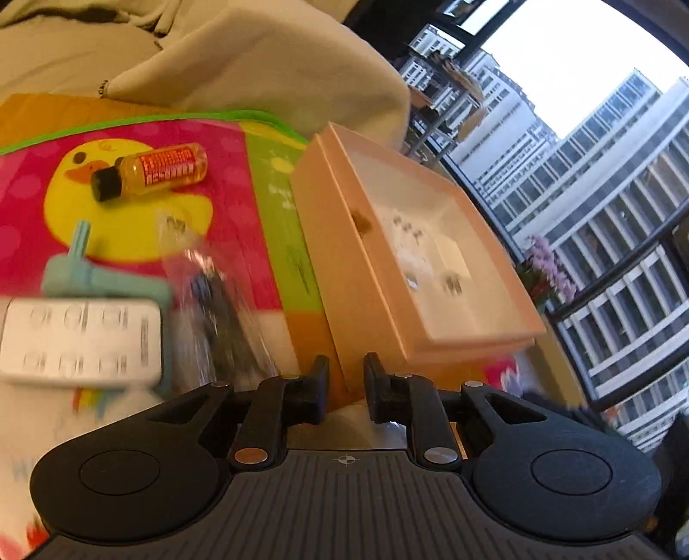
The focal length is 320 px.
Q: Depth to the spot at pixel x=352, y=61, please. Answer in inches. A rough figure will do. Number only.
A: 11
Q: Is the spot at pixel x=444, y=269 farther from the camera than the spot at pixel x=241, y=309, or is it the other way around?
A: spot at pixel x=444, y=269
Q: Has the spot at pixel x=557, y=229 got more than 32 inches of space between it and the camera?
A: Yes.
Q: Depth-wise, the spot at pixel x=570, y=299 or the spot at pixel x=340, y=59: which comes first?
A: spot at pixel x=340, y=59
